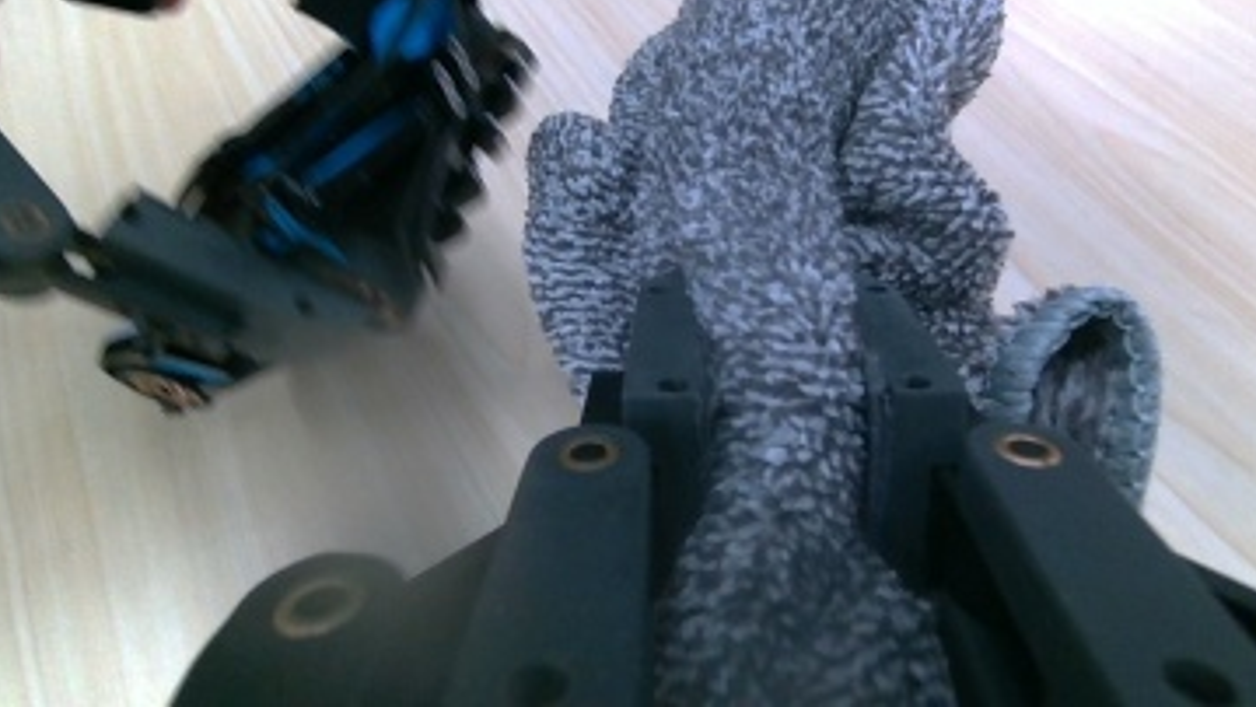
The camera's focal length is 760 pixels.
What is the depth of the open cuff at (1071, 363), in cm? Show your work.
True size ≈ 2.5 cm
Endpoints: (1009, 325), (1158, 416)
Apparent size = √((1158 − 1009)² + (416 − 325)²) = 175 px
Depth = focal length × true size ÷ apparent size = 760 × 2.5 ÷ 175 = 10.9 cm
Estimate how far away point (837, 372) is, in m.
0.084
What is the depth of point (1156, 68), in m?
0.239
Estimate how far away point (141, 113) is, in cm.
30.5
